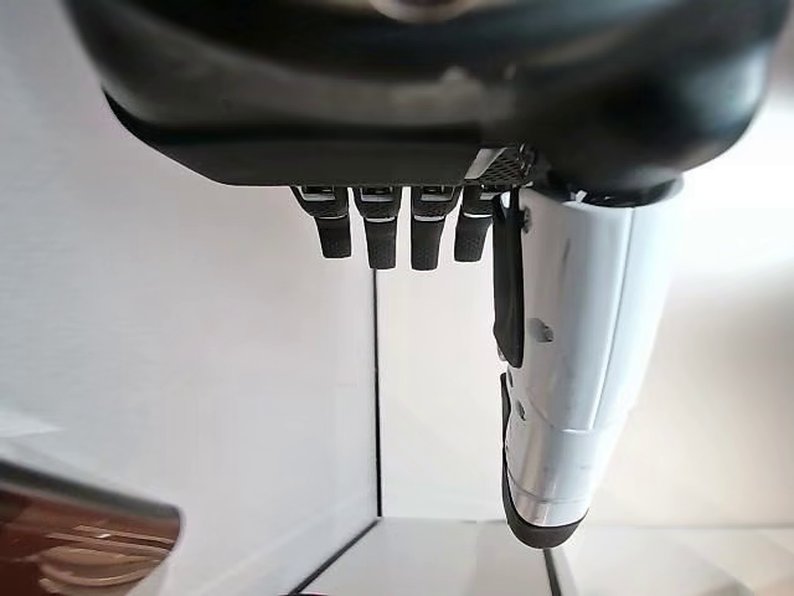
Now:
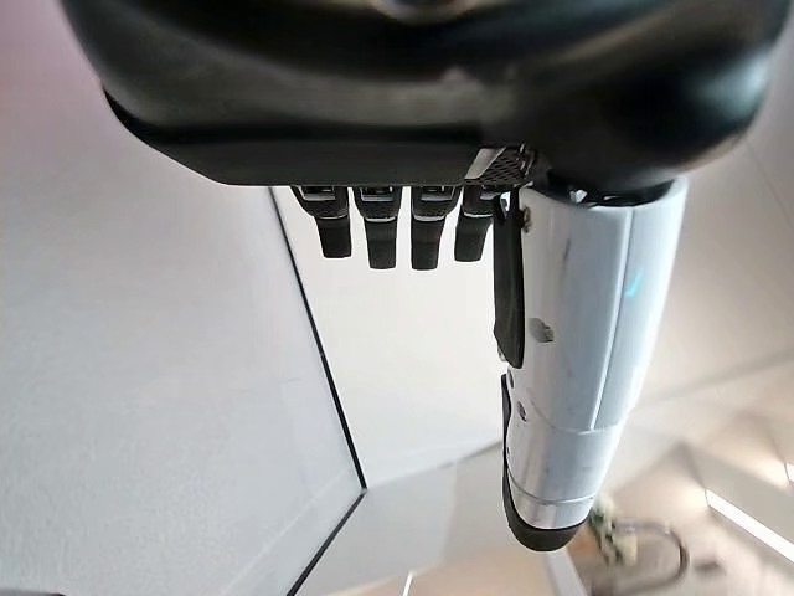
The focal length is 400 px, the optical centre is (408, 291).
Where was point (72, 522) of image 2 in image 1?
[148, 449]
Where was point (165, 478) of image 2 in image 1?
[225, 438]
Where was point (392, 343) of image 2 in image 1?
[446, 379]
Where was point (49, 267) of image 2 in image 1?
[196, 223]
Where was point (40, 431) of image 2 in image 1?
[149, 359]
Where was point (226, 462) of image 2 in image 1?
[275, 442]
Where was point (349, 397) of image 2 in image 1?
[389, 420]
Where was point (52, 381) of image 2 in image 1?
[171, 320]
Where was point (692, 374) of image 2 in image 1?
[760, 507]
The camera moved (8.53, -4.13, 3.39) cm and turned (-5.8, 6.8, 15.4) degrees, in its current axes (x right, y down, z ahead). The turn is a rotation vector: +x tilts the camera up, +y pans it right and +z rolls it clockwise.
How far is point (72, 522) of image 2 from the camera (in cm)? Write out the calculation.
In image 1: (148, 449)
Lens distortion: small
Corrected for the turn = (148, 449) rotated by (5.8, -6.8, -15.4) degrees = (139, 486)
Disparity in x = 139 − 72 = 67 px
Pixels from centre = 139 − 408 = -269 px
Depth = (focal length × move right − pixels from centre × move ahead) ÷ disparity = (400 × 8.53 − (-269) × 3.39) ÷ 67 = (3412 − (-911.91)) ÷ 67 = 4323.91 ÷ 67 = 64.5 cm
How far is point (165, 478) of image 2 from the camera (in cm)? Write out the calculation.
In image 1: (225, 438)
Lens distortion: small
Corrected for the turn = (225, 438) rotated by (5.8, -6.8, -15.4) degrees = (215, 451)
Disparity in x = 215 − 165 = 50 px
Pixels from centre = 215 − 408 = -193 px
Depth = (focal length × move right − pixels from centre × move ahead) ÷ disparity = (400 × 8.53 − (-193) × 3.39) ÷ 50 = (3412 − (-654.27)) ÷ 50 = 4066.27 ÷ 50 = 81.3 cm
